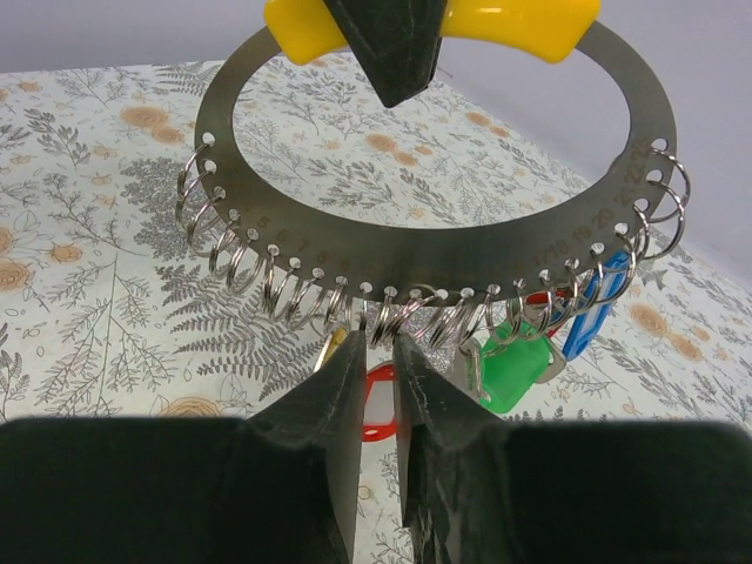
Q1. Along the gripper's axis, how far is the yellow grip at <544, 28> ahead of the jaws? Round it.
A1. 4 cm

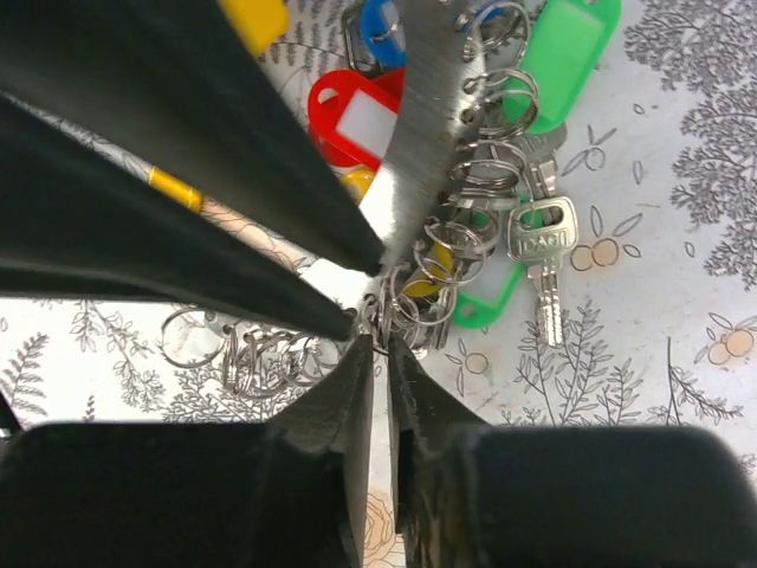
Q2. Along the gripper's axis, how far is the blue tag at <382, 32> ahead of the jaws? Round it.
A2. 7 cm

